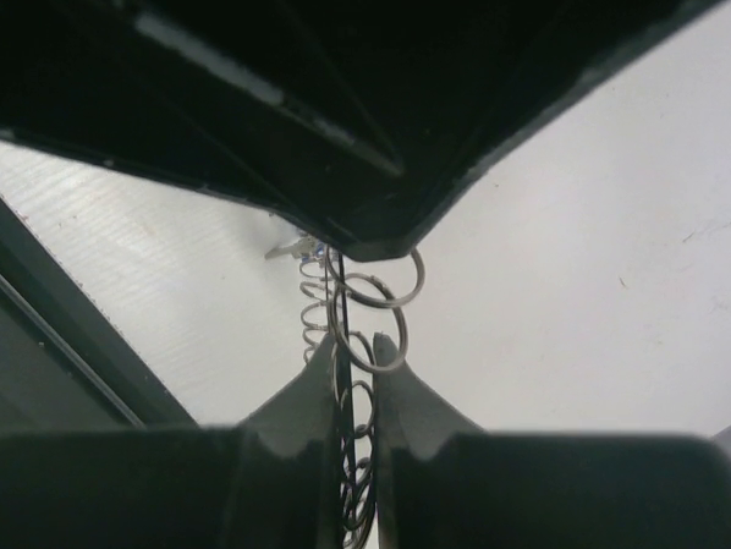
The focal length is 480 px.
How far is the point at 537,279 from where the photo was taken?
36.8 cm

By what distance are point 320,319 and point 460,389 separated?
14.1cm

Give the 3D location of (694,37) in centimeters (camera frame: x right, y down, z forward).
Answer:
(22.3, -16.0, 32.5)

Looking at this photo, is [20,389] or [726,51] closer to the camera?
[20,389]

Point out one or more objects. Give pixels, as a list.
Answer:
- keyring (351, 454)

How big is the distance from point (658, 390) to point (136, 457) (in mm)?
550

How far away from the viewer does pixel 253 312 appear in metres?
0.308

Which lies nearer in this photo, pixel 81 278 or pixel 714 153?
pixel 81 278

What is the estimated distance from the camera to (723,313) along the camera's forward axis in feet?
1.497

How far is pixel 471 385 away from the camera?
1.282 feet

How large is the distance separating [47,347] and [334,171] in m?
0.279

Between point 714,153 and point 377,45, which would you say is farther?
point 714,153

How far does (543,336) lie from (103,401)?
1.083 feet

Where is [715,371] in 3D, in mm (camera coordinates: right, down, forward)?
(365, 101, 491)

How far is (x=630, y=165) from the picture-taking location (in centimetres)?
35.2

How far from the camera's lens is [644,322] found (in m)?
0.426

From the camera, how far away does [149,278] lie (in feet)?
0.918

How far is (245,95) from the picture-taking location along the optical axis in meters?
0.059
